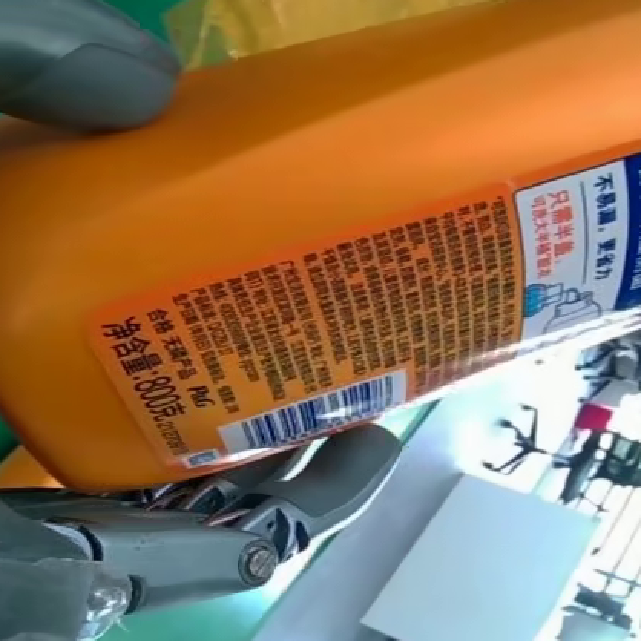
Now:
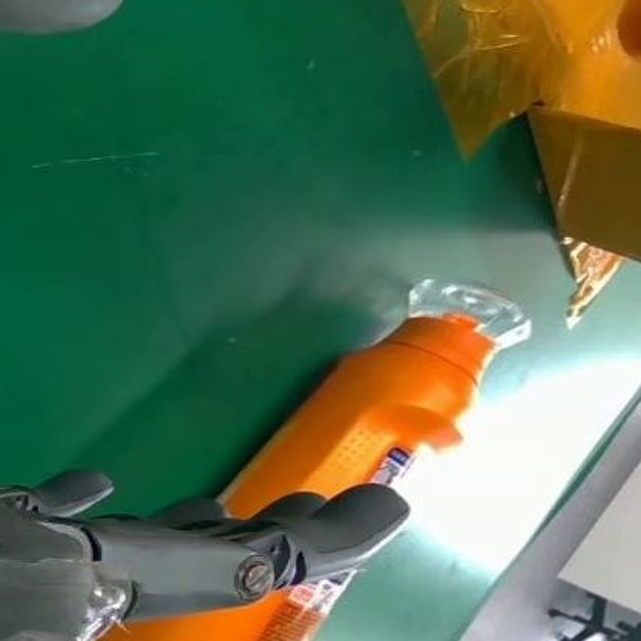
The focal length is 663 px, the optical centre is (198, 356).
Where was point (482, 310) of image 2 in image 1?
hidden
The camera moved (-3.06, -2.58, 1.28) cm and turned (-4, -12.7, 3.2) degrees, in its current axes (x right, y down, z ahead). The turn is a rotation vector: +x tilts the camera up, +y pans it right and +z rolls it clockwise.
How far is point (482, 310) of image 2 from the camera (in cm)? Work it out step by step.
Match in image 1: hidden, so can't triangulate
Depth ≈ 30.4 cm
